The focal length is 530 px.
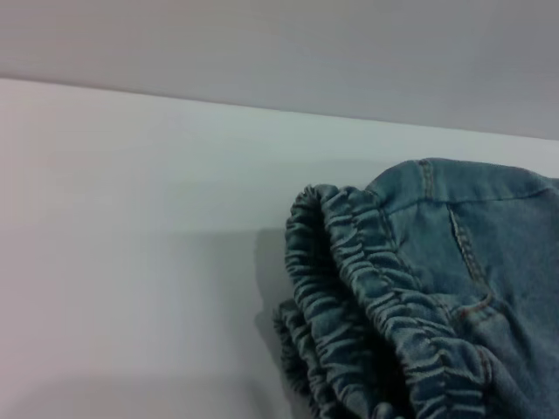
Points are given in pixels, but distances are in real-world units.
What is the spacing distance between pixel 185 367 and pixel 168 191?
0.341ft

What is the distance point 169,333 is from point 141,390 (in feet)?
0.09

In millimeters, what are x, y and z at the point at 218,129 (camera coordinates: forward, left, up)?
(350, 35, 54)

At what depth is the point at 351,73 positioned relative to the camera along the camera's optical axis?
14.40 inches

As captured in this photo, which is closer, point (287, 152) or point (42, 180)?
point (42, 180)

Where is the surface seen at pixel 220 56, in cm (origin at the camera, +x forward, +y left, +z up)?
(33.9, 3.3, 9.9)

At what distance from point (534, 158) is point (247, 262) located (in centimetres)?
27.9

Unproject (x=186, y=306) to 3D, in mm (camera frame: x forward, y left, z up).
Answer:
(251, 41, -45)

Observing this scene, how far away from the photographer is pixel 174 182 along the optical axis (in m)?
0.30

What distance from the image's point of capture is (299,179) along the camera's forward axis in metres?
0.33

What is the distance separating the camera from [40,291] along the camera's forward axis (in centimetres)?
23.6

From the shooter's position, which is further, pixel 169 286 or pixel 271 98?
pixel 271 98

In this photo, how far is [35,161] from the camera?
0.29 metres

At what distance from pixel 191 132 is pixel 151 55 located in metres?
0.05

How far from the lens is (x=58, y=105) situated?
32.5 cm

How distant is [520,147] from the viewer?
435mm

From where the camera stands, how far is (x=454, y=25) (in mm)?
353

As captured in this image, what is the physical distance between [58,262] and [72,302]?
23 mm

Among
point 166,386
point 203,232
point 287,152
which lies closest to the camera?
point 166,386

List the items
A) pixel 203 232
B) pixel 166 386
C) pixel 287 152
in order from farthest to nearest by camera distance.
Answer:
1. pixel 287 152
2. pixel 203 232
3. pixel 166 386

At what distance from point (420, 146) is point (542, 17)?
0.12m

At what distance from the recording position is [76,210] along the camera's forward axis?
0.893 ft
